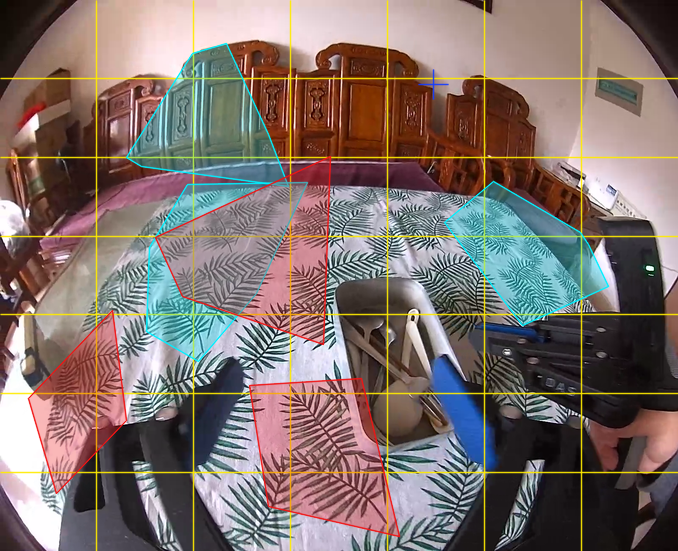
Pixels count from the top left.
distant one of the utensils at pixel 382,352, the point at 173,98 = point at 173,98
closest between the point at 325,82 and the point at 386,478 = point at 386,478
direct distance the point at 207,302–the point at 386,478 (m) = 0.34
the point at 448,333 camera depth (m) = 0.35
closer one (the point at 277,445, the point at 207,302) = point at 277,445
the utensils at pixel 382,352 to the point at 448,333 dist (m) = 0.12
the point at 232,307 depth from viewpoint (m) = 0.36
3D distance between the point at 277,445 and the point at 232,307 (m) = 0.21
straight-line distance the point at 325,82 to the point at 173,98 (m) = 0.81
